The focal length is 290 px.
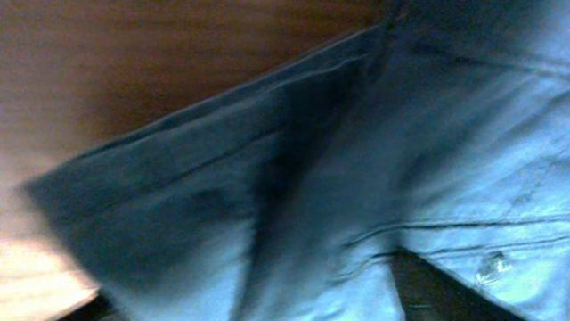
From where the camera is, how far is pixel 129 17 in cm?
6.3

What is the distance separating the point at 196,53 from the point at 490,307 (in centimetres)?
8.5

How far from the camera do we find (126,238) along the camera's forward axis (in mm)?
92

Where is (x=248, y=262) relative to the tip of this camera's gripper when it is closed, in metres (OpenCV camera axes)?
(-0.014, 0.007, 0.021)

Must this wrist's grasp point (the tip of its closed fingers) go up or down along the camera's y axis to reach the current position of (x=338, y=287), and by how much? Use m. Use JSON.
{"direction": "down", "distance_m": 0.030}

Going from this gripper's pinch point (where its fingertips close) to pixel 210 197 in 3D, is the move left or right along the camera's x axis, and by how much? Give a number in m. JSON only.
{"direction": "left", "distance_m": 0.024}

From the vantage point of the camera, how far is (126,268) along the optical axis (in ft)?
0.32

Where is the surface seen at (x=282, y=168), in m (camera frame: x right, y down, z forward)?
(-0.002, 0.002, 0.100)

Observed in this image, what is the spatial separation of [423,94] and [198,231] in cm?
9.5

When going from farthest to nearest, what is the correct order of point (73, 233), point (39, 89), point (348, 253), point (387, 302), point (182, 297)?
point (387, 302) → point (348, 253) → point (182, 297) → point (73, 233) → point (39, 89)

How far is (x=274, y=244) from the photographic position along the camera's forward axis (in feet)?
0.38

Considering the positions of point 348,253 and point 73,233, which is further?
point 348,253

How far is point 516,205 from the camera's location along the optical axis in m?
0.16

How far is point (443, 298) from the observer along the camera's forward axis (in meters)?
0.07

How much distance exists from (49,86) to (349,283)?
143 millimetres

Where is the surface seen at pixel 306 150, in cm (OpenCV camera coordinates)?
(0.7, -0.4, 10.0)

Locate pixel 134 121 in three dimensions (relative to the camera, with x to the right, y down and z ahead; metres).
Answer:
(-0.040, -0.010, 0.075)

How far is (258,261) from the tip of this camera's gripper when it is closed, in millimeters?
27

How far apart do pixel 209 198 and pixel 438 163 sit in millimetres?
99

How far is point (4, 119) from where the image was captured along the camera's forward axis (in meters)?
0.07

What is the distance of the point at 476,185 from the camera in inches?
5.70

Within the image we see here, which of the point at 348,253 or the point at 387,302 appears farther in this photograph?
the point at 387,302

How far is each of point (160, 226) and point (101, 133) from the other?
0.04 m

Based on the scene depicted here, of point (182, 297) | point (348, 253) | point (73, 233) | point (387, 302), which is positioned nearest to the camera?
point (73, 233)

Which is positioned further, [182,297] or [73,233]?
[182,297]

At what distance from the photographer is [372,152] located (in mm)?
112
